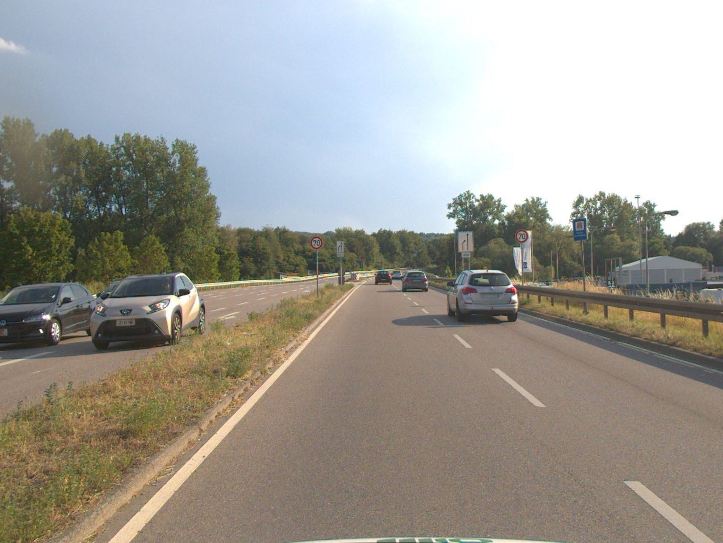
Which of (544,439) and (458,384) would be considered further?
(458,384)

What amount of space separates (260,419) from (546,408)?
3.11 metres

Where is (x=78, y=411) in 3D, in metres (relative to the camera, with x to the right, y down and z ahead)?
(-2.59, 1.22, 6.83)

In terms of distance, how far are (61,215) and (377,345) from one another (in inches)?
2547

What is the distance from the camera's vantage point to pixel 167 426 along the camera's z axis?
253 inches

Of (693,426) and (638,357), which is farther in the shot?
(638,357)

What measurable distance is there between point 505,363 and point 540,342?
11.7 ft

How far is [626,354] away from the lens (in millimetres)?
13053

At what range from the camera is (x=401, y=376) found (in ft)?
35.0

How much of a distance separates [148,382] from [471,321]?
44.7 feet

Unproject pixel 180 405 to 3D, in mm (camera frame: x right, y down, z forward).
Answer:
(-1761, 1242, 7205)

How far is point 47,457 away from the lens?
222 inches

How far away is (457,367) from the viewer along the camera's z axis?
1151 centimetres

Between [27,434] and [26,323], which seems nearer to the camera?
[27,434]

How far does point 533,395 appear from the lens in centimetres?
890

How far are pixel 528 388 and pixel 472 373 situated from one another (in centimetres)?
161

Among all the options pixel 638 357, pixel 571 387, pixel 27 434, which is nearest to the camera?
pixel 27 434

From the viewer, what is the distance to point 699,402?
8.34 m

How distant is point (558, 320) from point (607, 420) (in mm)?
14465

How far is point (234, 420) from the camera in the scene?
24.8ft

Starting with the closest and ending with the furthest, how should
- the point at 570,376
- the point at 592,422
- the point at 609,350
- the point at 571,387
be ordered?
the point at 592,422
the point at 571,387
the point at 570,376
the point at 609,350

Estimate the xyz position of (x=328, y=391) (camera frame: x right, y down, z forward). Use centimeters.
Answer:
(-43, 147, 944)

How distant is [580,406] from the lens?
8.23 meters
